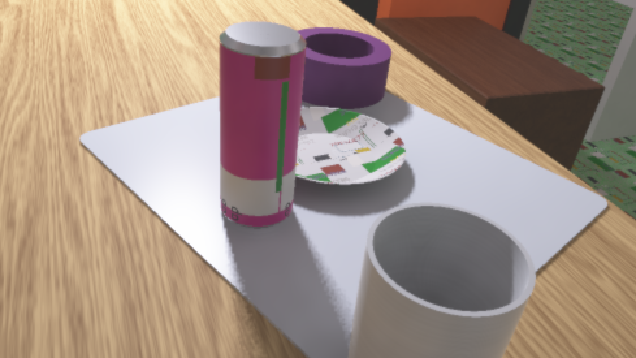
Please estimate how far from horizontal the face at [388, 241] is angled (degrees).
90 deg
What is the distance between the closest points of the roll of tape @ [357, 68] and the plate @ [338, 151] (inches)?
1.4 inches
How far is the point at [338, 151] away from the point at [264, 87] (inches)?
6.7 inches
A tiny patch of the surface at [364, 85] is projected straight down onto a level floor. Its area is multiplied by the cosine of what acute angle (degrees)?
90 deg
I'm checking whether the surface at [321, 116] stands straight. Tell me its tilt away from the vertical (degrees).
56 deg
